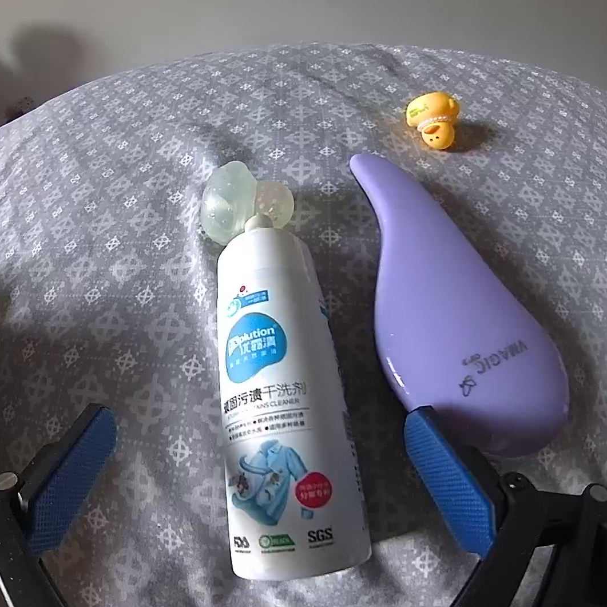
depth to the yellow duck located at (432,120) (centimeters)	20.1
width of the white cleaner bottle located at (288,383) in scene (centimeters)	3.9
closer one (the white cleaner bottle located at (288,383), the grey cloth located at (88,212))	white cleaner bottle
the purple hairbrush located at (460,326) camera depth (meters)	0.109
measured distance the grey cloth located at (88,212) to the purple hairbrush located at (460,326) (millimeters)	241
